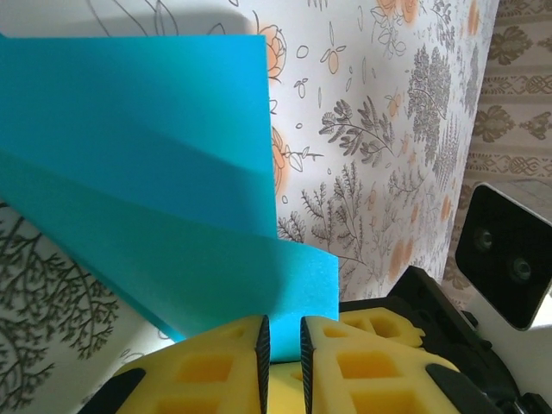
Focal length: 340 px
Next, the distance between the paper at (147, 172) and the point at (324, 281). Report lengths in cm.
I get 5.6 cm.

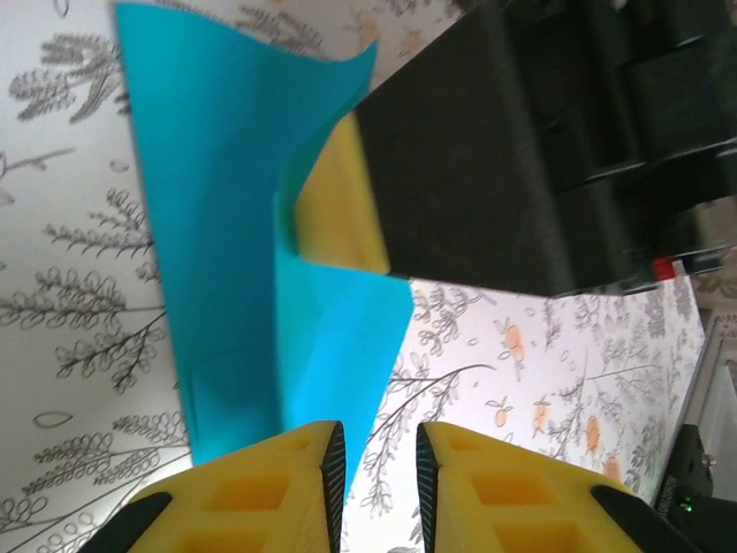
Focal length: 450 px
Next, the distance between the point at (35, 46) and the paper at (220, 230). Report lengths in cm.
I get 6.2 cm.

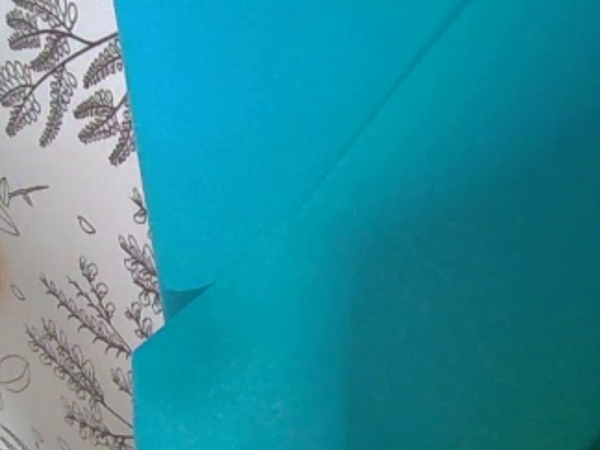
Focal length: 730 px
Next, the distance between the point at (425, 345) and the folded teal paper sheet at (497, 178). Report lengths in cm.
I get 2.1 cm.

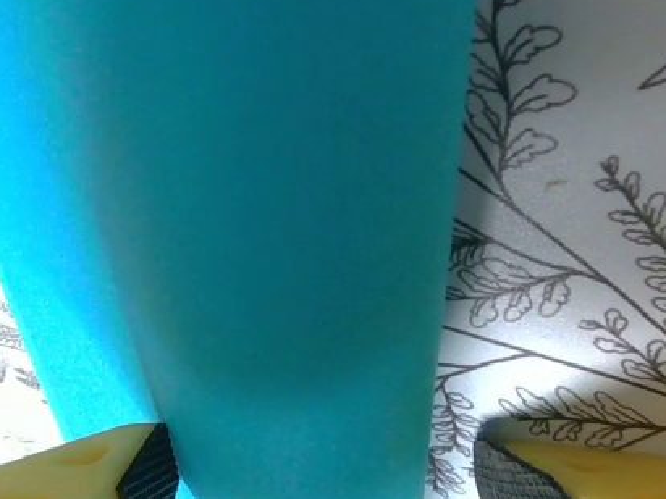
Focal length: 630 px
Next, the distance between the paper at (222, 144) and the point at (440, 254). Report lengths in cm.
I get 2.7 cm.

